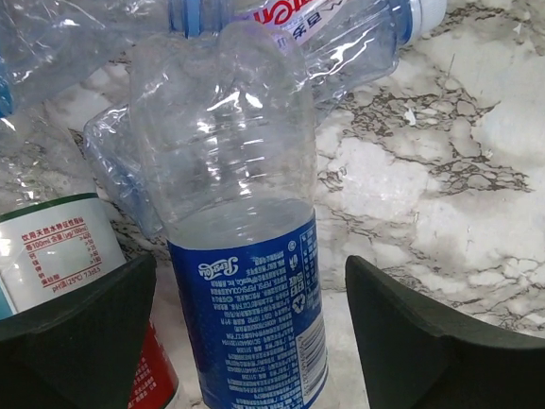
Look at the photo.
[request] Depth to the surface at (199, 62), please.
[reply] 12.3 cm or so.
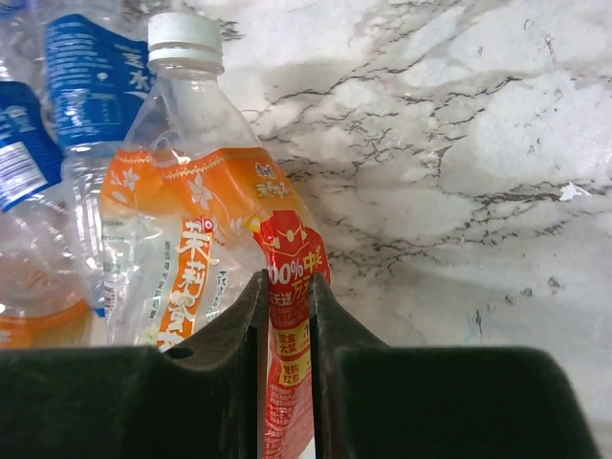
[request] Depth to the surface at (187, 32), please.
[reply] 14.7 cm or so.
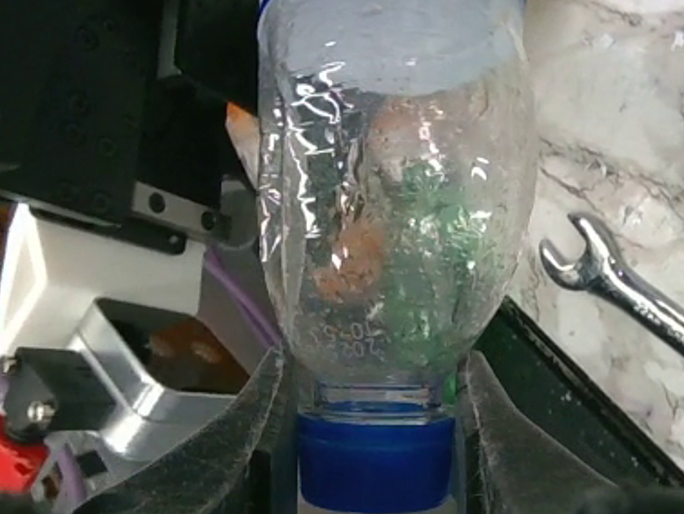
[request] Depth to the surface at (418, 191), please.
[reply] 11.6 cm or so.
